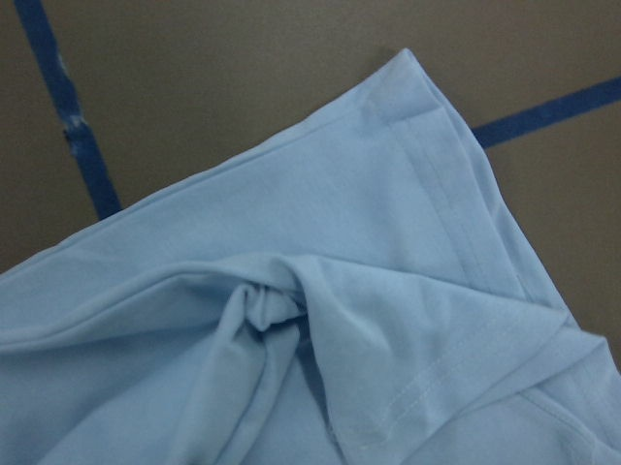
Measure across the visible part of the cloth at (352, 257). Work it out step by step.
Physical size: about 20.4 cm
Endpoints: (33, 257), (536, 257)
Apparent size = 536 - 33 = 503 px
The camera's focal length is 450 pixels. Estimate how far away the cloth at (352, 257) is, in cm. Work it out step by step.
Depth = focal length * physical size / apparent size = 450 * 20.4 / 503 = 18.3 cm
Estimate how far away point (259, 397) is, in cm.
16.9
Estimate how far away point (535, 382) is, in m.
0.182
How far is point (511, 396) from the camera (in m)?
0.183
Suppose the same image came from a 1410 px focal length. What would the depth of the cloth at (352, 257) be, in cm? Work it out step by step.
Depth = focal length * physical size / apparent size = 1410 * 20.4 / 503 = 57.2 cm
